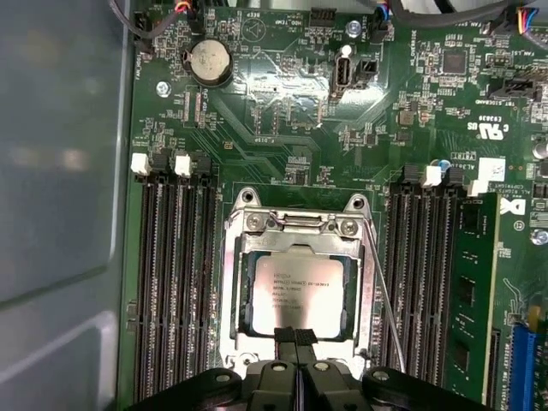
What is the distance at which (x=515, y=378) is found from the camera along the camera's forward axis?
6.63 inches

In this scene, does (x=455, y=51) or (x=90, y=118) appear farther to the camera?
(x=455, y=51)

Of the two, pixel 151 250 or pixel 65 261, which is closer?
pixel 65 261

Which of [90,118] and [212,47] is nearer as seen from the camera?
[90,118]

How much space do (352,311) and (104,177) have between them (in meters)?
0.14

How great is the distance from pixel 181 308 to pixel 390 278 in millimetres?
107

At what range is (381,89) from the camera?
0.17 meters

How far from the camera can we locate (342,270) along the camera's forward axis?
0.538ft

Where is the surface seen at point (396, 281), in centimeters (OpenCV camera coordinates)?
(6.2, 3.6, 16.9)

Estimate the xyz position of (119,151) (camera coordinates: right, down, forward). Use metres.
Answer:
(-0.077, -0.029, 0.168)

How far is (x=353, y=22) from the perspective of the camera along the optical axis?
0.17 meters

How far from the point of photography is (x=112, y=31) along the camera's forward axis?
6.15 inches

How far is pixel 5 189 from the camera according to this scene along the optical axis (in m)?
0.10

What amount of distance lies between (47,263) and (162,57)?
0.11m

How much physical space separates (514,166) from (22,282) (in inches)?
8.56

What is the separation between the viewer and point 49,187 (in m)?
0.12

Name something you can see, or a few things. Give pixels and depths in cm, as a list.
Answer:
- chip (295,291): 16.4 cm
- socket (228,258): 17.2 cm
- cover (295,244): 16.6 cm

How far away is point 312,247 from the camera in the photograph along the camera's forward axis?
16.5 centimetres
